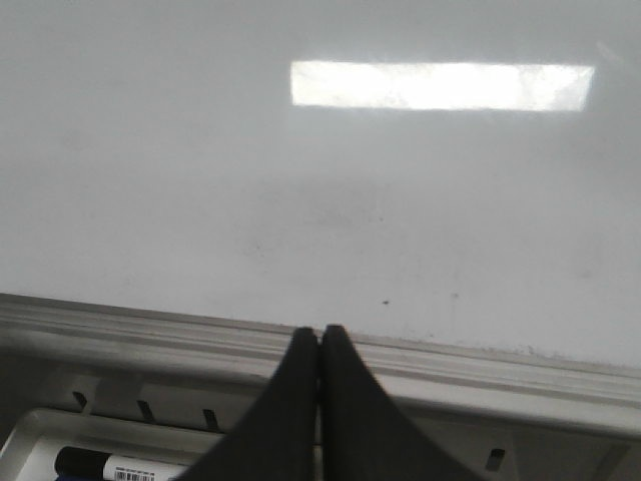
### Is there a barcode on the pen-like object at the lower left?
Yes, there is a barcode on its white part.

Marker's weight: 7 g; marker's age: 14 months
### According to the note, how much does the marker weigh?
The marker weighs 7 g.

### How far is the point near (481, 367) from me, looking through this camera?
201 millimeters.

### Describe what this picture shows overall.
A plain, pale surface with a few dark specks and a bright reflection fills most of the view. Below it runs a light-coloured edge, with a darker strip underneath and part of a pen-like object lying in a tray at the lower left. A dark, two-part gripper reaches in from the bottom centre.

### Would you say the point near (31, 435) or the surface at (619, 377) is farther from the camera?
The point near (31, 435).

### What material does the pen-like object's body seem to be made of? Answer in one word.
Plastic

